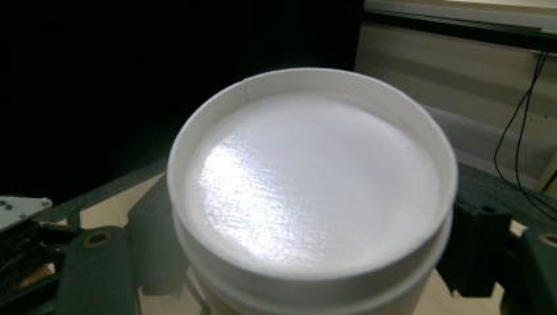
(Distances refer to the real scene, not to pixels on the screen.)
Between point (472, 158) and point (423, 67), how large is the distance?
54.1cm

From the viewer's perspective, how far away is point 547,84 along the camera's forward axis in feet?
3.677

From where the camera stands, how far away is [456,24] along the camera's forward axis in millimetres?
939

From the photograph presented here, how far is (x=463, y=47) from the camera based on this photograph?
4.163 ft

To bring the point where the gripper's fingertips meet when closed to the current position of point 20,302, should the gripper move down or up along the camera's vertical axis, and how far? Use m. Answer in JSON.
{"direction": "down", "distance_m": 0.023}

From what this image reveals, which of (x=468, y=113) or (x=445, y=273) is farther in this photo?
(x=468, y=113)

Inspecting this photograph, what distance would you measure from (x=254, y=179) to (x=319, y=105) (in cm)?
3.6

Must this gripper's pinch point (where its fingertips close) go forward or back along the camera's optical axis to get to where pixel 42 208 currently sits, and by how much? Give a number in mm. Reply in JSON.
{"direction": "forward", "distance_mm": 139}

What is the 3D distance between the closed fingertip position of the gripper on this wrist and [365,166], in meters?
0.036

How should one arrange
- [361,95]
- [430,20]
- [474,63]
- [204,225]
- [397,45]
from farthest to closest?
1. [397,45]
2. [474,63]
3. [430,20]
4. [361,95]
5. [204,225]

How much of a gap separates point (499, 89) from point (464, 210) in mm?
1523

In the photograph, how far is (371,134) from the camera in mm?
87

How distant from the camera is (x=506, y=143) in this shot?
1.331m

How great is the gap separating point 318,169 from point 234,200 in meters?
0.025

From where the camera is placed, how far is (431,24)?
998 mm

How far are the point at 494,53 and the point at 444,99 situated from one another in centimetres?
28.7

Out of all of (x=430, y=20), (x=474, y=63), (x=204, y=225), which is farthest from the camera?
(x=474, y=63)

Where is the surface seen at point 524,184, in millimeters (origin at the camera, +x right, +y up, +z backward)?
(1184, -132, -1358)

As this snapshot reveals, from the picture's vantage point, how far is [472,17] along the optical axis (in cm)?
117.6

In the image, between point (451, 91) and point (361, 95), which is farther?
point (451, 91)

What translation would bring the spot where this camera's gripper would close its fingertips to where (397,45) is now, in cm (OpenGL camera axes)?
(60.9, 58.5, -135.8)

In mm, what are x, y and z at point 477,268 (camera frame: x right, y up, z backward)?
(50, -28, -71)

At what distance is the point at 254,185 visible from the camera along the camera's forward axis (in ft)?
0.255

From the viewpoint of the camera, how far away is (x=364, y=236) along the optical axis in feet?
0.217

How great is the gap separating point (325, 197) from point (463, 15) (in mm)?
1489

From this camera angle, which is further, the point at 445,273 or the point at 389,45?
the point at 389,45

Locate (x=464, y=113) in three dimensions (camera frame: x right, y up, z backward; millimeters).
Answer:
(920, 215, -1398)
